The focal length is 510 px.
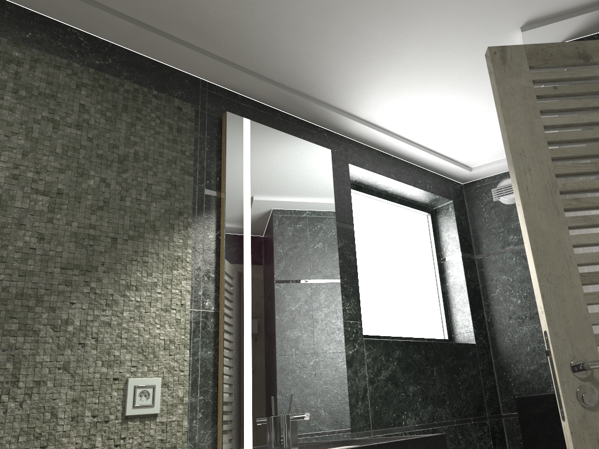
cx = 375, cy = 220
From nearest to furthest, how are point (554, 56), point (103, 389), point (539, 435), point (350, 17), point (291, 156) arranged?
point (103, 389), point (554, 56), point (350, 17), point (291, 156), point (539, 435)

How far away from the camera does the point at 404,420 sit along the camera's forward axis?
2.80 metres

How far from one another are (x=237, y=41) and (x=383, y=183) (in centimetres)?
142

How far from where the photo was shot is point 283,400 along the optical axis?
226cm

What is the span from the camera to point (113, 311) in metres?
1.92

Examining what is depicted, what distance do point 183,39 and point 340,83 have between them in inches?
31.8

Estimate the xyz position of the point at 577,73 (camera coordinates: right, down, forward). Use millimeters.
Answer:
(766, -559, 1947)

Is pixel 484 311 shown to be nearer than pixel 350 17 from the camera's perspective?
No

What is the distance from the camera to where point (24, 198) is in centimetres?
183

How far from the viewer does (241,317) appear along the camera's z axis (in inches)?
88.2

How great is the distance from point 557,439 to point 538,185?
1979mm

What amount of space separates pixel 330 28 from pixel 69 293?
155 cm

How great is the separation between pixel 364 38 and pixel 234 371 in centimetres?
162

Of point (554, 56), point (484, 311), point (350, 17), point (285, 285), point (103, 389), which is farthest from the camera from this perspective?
point (484, 311)

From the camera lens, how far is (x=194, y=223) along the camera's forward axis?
2276mm

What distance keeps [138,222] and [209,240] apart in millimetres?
315

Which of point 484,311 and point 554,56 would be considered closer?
point 554,56

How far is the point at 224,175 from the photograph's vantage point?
2.43 metres

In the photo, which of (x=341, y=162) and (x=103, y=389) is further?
(x=341, y=162)

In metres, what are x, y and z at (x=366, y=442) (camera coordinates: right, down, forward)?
(-0.05, 1.01, 2.32)

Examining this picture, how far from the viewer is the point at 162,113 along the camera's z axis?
2335mm

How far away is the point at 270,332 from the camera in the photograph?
7.61 feet

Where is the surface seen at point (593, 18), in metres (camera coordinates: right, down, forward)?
(1.03, -0.96, 2.42)
